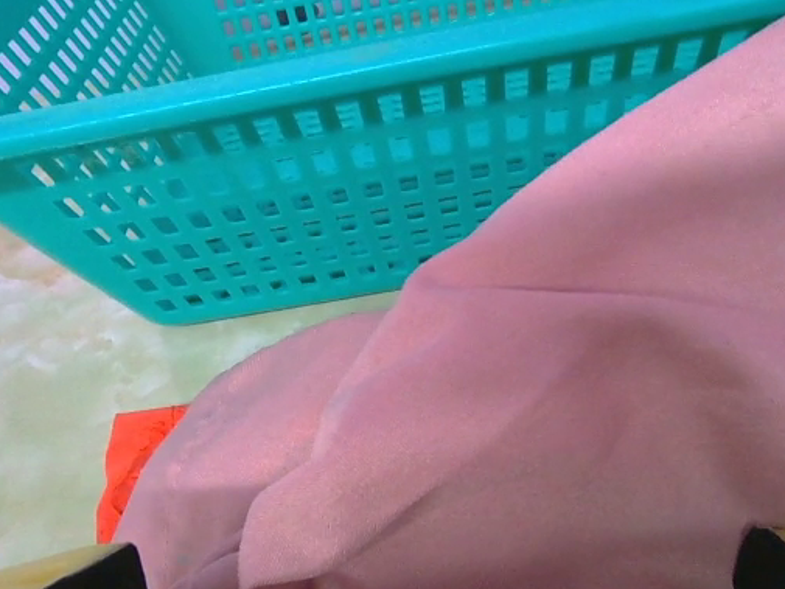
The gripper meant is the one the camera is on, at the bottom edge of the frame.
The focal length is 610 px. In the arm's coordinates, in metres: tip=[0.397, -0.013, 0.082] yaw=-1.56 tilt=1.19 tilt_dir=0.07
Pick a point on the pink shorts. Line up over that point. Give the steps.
Pink shorts: pixel (582, 423)
Where the gripper would land: (441, 567)
Offset right in the picture ~ 0.024 m
Offset up in the picture ~ 0.016 m
Picture right, in the arm's axes = (cos(yaw), sin(yaw)) = (cos(-1.56), sin(-1.56)) = (0.011, -1.000)
Picture up, in the arm's axes = (-sin(yaw), cos(yaw)) = (1.000, 0.011)
Move = offset right * picture right + offset up * picture up = 0.024 * (0.011, -1.000) + 0.016 * (1.000, 0.011) = (0.016, -0.024) m
Goal = tip + move = (0.397, -0.013) + (0.016, -0.024) = (0.413, -0.037) m
Distance to move = sqrt(0.016**2 + (-0.024)**2) = 0.029 m
Lined up already (within 0.02 m)? 0.029 >= 0.02, so no
